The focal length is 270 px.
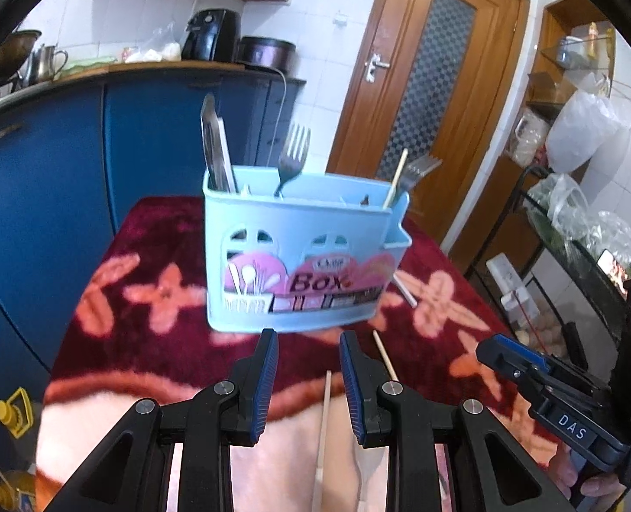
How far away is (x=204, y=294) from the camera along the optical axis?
0.272m

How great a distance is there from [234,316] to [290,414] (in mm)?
103

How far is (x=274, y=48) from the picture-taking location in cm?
105.6

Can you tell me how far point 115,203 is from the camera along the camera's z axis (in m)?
0.540

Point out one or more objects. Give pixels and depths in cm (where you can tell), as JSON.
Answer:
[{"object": "red flowered cloth", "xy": [161, 249], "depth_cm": 31.0}, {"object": "black wire rack", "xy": [577, 249]}, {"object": "wooden door", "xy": [438, 101], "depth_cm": 118.6}, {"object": "light blue utensil box", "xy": [304, 257], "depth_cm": 20.9}, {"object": "chopstick", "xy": [322, 439], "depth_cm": 17.0}, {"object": "metal fork", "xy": [293, 153], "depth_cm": 22.2}]

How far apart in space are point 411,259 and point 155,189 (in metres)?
0.716

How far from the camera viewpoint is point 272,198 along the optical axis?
0.175m

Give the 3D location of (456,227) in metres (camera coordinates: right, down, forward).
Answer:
(0.866, -0.182, 1.477)

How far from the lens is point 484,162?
1256mm

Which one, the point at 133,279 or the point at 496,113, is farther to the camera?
the point at 496,113

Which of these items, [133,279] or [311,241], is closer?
[311,241]

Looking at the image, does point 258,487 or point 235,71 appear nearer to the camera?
point 258,487

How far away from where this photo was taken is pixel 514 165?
960mm

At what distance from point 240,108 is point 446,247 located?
1404mm

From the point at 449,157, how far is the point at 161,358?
63.07 inches

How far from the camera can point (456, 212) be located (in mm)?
1477

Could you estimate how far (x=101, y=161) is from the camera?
444 mm

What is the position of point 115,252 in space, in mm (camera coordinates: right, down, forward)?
(-264, -7, 280)
